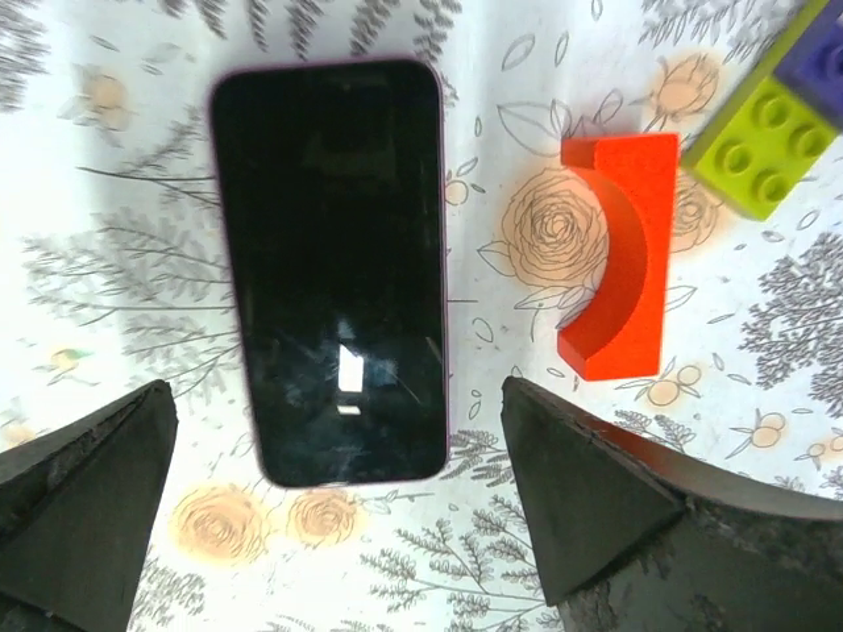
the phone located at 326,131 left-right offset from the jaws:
left 0.004 meters
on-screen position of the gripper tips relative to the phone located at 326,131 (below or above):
below
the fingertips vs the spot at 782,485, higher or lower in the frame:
higher
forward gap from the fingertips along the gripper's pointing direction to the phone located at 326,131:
0.074 meters
